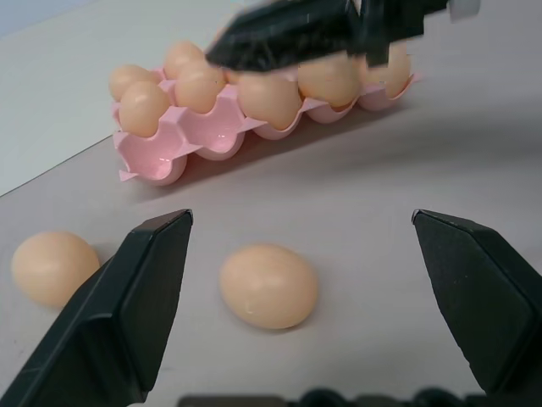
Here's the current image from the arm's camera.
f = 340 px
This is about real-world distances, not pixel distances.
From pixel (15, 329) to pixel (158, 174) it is 122 millimetres.
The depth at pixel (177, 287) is 89 millimetres.
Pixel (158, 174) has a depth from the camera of 236 millimetres.
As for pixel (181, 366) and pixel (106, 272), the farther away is pixel (181, 366).
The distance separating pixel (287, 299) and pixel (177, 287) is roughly 74 millimetres.
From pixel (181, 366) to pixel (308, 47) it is 157 millimetres.
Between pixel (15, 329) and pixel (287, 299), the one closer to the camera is pixel (287, 299).
